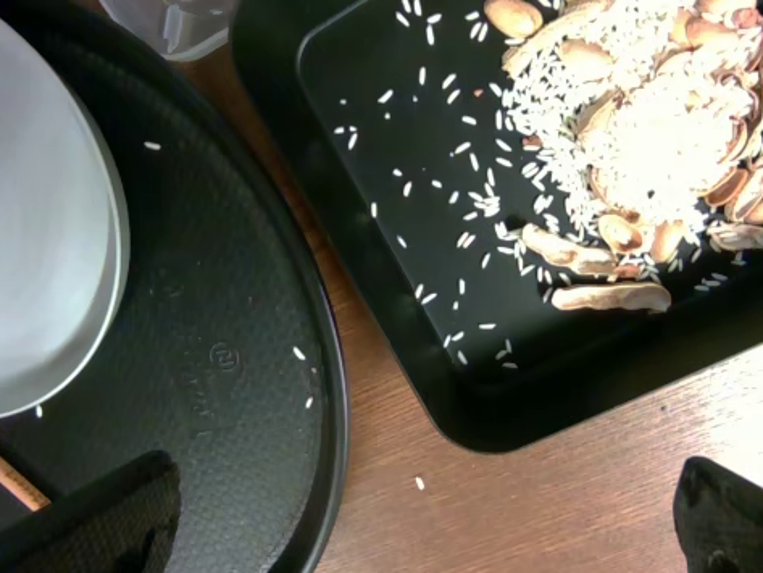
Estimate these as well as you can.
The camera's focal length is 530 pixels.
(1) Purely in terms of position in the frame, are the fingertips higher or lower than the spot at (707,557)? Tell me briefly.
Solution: In the frame, the fingertips appear higher than the spot at (707,557).
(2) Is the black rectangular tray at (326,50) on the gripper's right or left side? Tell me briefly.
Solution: Looks like left.
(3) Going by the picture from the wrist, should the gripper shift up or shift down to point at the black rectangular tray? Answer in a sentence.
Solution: Move up in the image.
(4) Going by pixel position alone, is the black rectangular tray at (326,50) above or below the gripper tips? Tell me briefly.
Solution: In the image, the black rectangular tray at (326,50) is above the gripper tips.
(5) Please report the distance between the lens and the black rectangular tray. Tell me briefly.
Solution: Approximately 0.206 meters.
